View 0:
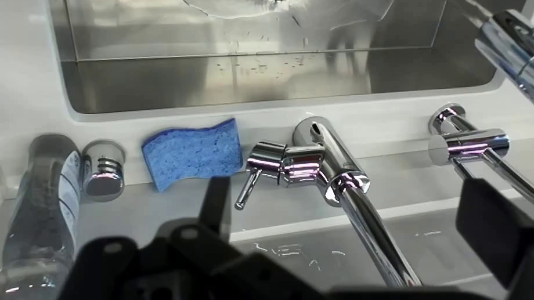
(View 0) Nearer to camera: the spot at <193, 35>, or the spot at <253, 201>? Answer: The spot at <253, 201>
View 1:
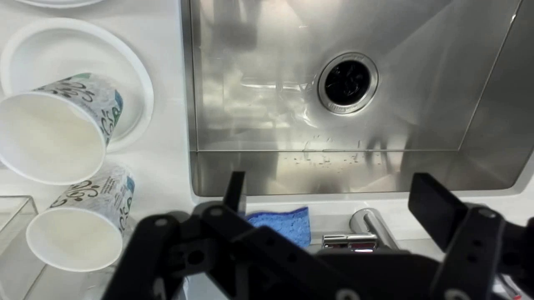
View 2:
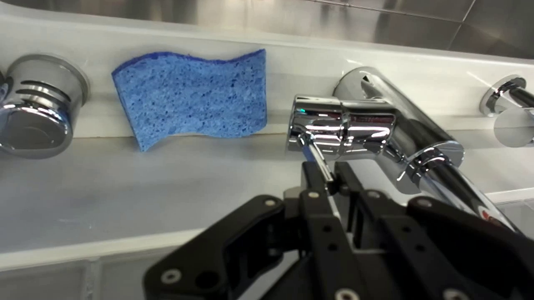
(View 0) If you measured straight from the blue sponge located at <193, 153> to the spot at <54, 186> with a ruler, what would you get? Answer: 15.4 cm
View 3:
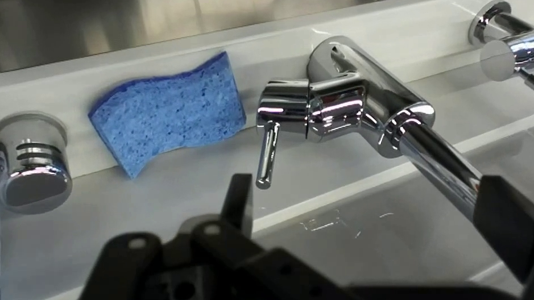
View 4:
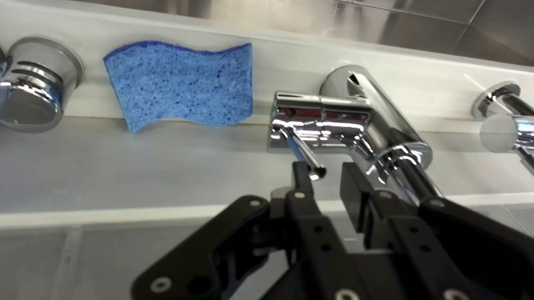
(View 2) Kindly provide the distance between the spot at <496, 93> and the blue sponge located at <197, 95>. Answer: 33.8 cm
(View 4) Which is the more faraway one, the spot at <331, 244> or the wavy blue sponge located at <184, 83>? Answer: The wavy blue sponge located at <184, 83>
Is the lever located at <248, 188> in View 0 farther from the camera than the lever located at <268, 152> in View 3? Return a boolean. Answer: True
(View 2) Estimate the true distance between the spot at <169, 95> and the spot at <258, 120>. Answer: 7.3 cm
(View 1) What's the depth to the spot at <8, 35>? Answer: 32.0 cm
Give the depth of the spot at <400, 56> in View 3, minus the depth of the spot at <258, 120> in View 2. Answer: 16.4 cm
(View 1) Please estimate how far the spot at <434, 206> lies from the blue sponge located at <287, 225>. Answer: 34.5 cm
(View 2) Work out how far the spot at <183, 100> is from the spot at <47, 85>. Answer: 8.2 cm
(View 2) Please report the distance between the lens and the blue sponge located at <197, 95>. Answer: 23.1 cm
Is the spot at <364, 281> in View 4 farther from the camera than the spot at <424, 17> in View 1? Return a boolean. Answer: False
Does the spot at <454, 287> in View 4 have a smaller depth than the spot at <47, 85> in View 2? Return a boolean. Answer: True
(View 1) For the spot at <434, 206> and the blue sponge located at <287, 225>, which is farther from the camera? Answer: The blue sponge located at <287, 225>
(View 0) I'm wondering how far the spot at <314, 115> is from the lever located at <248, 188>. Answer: 14.1 cm
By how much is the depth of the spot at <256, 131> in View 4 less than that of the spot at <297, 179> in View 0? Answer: 17.1 cm
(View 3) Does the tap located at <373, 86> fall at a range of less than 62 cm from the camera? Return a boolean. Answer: True
